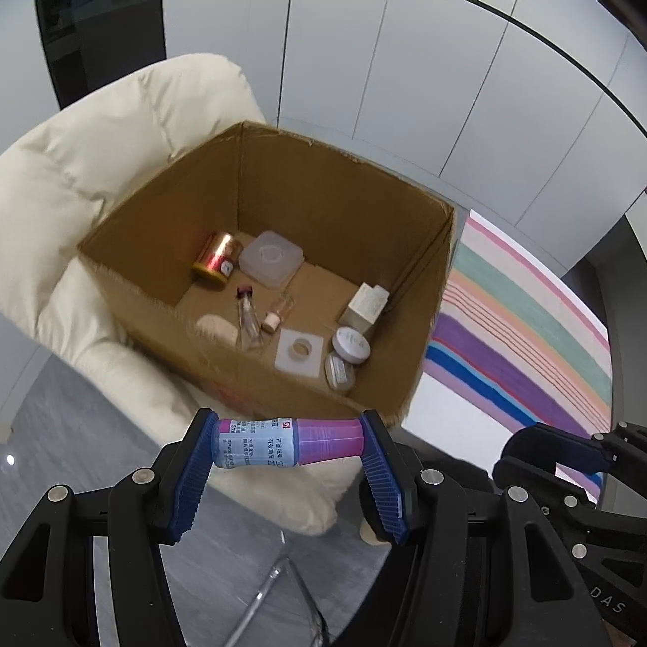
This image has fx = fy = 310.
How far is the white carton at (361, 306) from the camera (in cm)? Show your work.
Real span ≈ 4.8 cm
Edge pixels: (351, 300), (379, 317)
Span in pixels = sqrt((379 - 351)^2 + (317 - 300)^2) = 33 px
Distance from the camera = focal length * real span / span in pixels = 310 * 4.8 / 33 = 45.1 cm
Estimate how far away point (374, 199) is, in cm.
35.9
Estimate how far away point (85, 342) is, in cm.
31.1
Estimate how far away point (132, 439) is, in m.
0.769
